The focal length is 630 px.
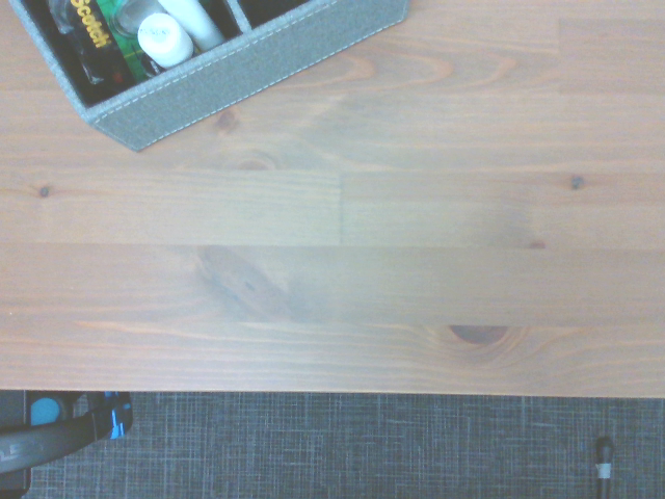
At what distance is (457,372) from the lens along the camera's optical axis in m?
0.367

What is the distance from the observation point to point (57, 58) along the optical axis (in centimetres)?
28.8

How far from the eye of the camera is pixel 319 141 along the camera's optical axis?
37.4 cm

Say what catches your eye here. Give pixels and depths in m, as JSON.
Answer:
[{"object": "holder", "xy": [249, 63], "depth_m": 0.329}]

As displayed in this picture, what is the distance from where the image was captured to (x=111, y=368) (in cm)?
36.6

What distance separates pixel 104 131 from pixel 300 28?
0.363 feet

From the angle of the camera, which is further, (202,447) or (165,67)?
(202,447)

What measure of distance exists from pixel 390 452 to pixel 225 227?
0.784 metres

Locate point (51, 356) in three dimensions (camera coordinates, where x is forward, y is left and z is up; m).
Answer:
(0.367, 0.163, -0.065)

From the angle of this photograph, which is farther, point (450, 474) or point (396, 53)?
point (450, 474)

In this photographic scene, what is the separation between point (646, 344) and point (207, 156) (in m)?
0.279

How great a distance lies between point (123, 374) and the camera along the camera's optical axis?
14.42 inches

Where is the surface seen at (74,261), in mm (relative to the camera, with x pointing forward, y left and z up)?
(370, 151, -10)

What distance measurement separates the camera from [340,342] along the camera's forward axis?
36.8 centimetres

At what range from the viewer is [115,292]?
36.9 cm

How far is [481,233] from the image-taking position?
1.220 feet

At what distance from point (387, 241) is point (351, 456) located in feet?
2.519

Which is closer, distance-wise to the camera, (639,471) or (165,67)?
(165,67)
